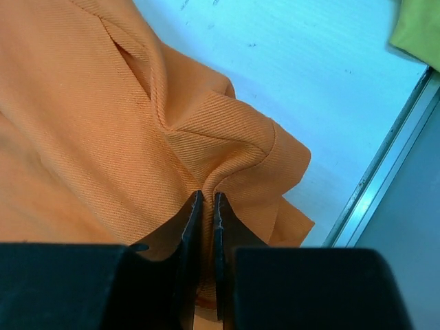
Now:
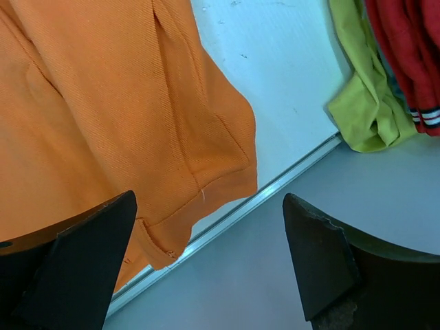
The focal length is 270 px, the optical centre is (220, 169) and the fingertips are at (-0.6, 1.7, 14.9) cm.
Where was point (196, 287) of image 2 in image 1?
out of view
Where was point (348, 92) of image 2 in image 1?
[410, 7]
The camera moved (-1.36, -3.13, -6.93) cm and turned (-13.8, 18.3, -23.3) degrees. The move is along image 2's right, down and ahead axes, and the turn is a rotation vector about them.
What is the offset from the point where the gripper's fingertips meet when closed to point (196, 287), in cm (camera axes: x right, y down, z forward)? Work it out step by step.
Match in image 1: out of view, so can't triangulate
Depth ≈ 29.5 cm
Right of the camera ≈ -2.6 cm
Down from the camera ≈ 13.1 cm
Offset = (right, down, depth) − fingertips = (-2.6, 13.1, 29.5) − (-0.6, 1.7, 14.9) = (-2.0, 11.4, 14.6) cm
Between the fingers? no
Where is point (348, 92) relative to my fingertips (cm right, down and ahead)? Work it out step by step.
Match in image 1: (410, 7)
Lens distortion: small
Corrected for the turn = (410, 7) rotated by (13.8, -18.3, 23.3) degrees = (374, 22)
Shift in y = 22 − 92 = -70 px
Pixels from centre = 22 − 169 = -147 px
Depth = (focal length × move down − pixels from centre × move ahead) / shift = (270 × (-3.13) − (-147) × (-6.93)) / (-70) = (-845.1 − 1018.71) / (-70) = -1863.81 / (-70) = 26.6 cm
Right of the camera = (x − centre x) × depth / focal length = (348 − 220) × 26.6 / 270 = 12.6 cm
Down from the camera = (y − centre y) × depth / focal length = (92 − 169) × 26.6 / 270 = -7.6 cm
Offset = (right, down, depth) − fingertips = (12.6, -7.6, 26.6) − (-0.6, 1.7, 14.9) = (13.2, -9.3, 11.7) cm
Between the fingers? no
